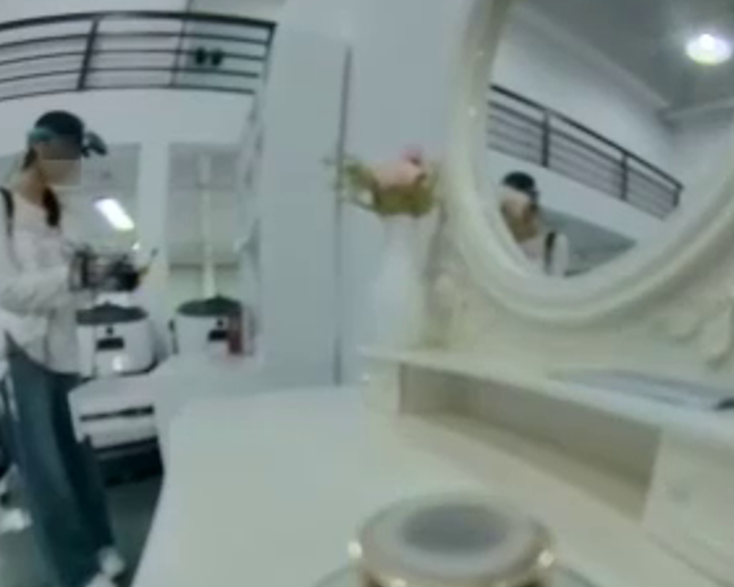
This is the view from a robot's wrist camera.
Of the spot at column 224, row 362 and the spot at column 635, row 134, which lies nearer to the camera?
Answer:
The spot at column 224, row 362.
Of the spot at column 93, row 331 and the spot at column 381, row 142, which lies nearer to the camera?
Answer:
The spot at column 381, row 142.
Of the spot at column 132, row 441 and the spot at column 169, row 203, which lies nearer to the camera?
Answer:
The spot at column 132, row 441.
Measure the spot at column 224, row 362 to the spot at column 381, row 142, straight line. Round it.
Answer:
0.9 m.
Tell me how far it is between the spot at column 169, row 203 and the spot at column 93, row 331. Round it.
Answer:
1.5 m.
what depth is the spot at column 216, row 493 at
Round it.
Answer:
0.3 m.
